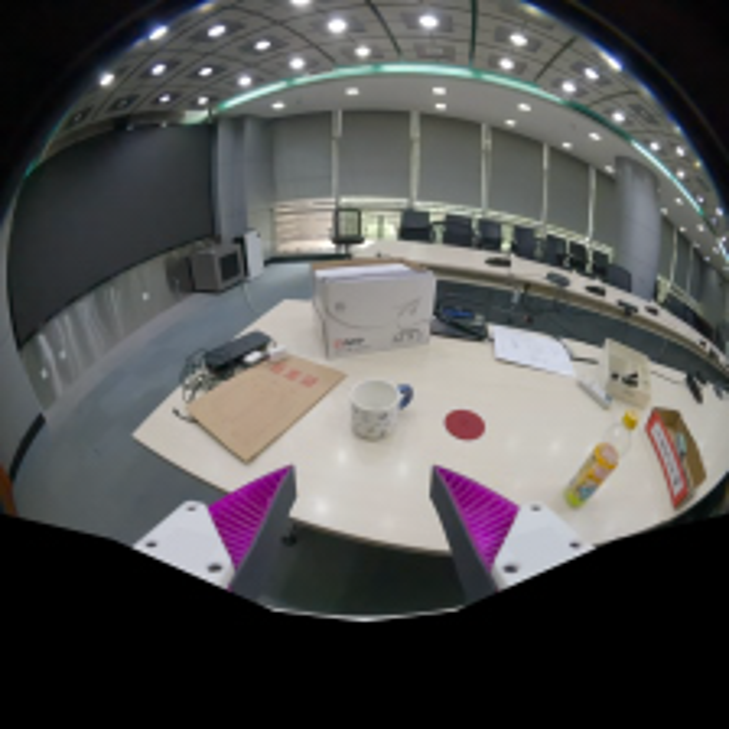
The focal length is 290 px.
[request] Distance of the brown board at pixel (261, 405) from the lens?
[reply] 61.0 centimetres
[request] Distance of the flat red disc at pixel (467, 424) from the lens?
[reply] 57.1 centimetres
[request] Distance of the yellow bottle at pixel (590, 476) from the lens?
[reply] 33.0 centimetres
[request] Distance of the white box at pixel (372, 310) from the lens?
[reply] 73.5 centimetres
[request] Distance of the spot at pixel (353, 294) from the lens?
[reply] 69.4 centimetres
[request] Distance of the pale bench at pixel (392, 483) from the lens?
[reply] 45.6 centimetres
